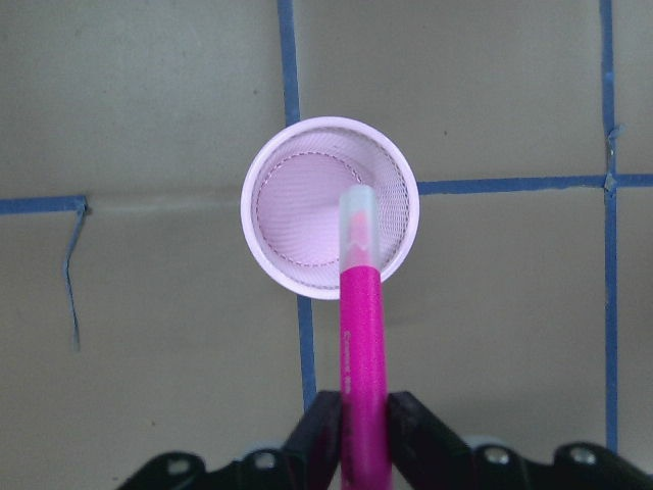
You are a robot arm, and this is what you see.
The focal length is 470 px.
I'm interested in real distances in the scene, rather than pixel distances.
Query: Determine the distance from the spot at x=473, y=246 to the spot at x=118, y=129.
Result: About 26 cm.
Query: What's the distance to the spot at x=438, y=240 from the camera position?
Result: Looks like 35 cm.
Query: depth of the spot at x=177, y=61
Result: 31 cm or so.
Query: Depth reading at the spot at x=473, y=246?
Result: Its depth is about 35 cm.
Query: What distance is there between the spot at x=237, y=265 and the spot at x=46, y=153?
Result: About 14 cm.
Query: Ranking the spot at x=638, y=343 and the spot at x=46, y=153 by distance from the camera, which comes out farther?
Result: The spot at x=638, y=343 is further away.
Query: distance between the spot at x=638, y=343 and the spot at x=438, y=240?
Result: It comes to 19 cm.
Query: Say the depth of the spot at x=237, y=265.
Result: That's 33 cm.
